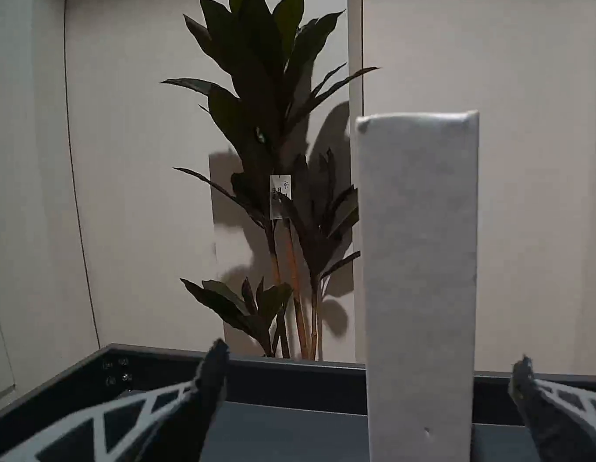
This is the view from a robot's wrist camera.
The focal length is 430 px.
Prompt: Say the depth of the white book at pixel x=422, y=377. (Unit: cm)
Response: 14.7

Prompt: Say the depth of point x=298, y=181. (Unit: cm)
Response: 129.9

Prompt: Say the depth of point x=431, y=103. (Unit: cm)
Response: 140.7

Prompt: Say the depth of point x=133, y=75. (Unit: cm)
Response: 174.0

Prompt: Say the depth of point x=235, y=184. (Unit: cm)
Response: 138.7

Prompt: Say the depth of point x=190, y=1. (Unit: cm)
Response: 160.6

